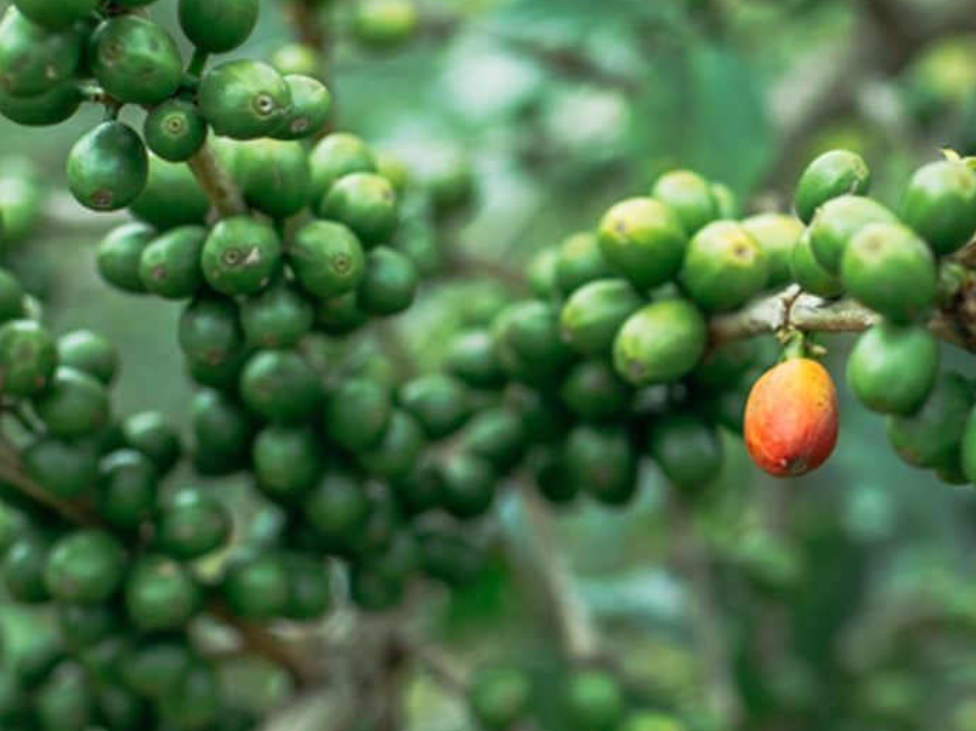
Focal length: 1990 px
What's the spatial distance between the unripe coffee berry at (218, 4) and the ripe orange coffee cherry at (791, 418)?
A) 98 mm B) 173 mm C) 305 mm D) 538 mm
A
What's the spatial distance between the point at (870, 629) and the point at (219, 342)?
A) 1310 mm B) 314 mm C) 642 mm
B
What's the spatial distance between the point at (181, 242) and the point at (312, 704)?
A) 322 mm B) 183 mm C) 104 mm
C
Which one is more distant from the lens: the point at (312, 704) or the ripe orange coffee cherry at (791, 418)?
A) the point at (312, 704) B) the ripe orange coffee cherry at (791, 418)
A
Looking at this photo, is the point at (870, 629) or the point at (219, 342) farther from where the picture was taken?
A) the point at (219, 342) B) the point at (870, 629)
B
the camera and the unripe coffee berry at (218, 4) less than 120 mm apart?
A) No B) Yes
A
